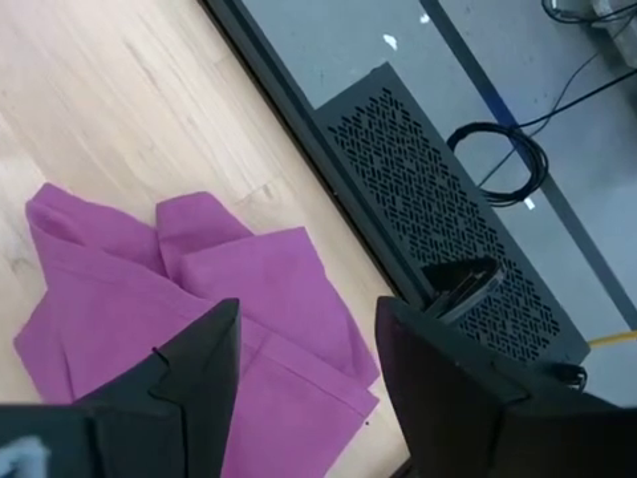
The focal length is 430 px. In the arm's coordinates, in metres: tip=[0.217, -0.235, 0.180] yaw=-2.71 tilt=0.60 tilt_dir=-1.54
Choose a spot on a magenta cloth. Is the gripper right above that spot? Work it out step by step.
Magenta cloth: pixel (138, 278)
Going straight down, the gripper lands at: (210, 320)
Offset right in the image ≈ -0.046 m
Offset up in the image ≈ 0.022 m
Image right, in the arm's axes = (cos(yaw), sin(yaw)) = (cos(-2.71), sin(-2.71)) = (-0.908, -0.418)
Image up, in the arm's axes = (-sin(yaw), cos(yaw)) = (0.418, -0.908)
Move = offset right × image right + offset up × image up = -0.046 × (-0.908, -0.418) + 0.022 × (0.418, -0.908) = (0.051, -0.001) m
Goal = tip + move = (0.217, -0.235) + (0.051, -0.001) = (0.268, -0.236) m
Distance to move = √(0.051² + (-0.001)²) = 0.051 m
Lined up (within 0.02 m)? 0.051 ≥ 0.02, so no
